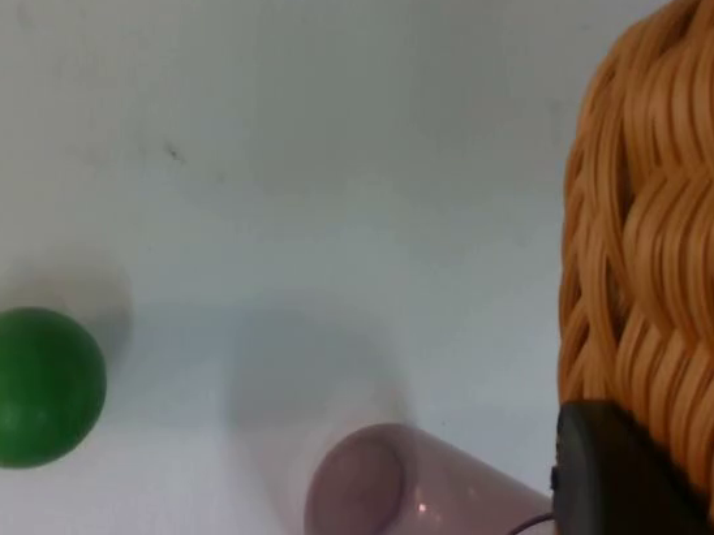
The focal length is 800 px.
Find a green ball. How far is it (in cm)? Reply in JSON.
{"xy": [24, 388], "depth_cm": 20.7}
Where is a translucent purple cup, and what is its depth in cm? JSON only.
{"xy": [411, 483], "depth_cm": 27.9}
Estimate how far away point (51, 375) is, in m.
0.21
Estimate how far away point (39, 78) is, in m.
0.24
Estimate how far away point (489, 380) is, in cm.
33.0
